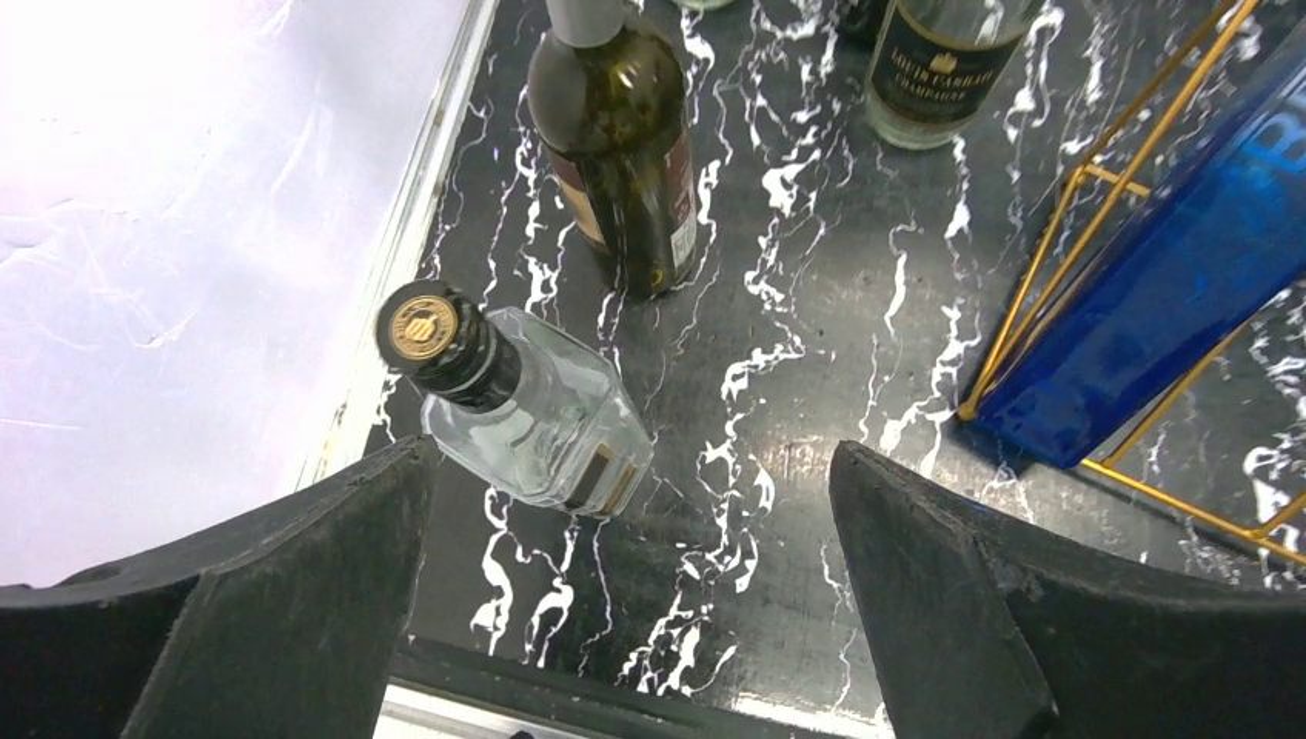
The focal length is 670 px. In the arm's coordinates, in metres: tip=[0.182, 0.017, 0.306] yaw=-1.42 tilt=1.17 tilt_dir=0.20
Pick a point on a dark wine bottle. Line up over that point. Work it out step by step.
Dark wine bottle: pixel (622, 140)
Spot straight below the gripper: (683, 534)
Gap right in the image ~ -0.019 m
Gap up in the image ~ 0.164 m
Image right, in the arm's axes = (cos(yaw), sin(yaw)) = (cos(-1.42), sin(-1.42)) = (0.150, -0.989)
Image up, in the arm's axes = (-sin(yaw), cos(yaw)) = (0.989, 0.150)
Move = gap right * image right + gap up * image up = -0.019 * (0.150, -0.989) + 0.164 * (0.989, 0.150) = (0.159, 0.043) m
Goal = tip + move = (0.182, 0.017) + (0.159, 0.043) = (0.341, 0.060) m
Length of the move = sqrt(0.159**2 + 0.043**2) = 0.165 m
Already lined up (within 0.02 m)? 0.165 >= 0.02, so no
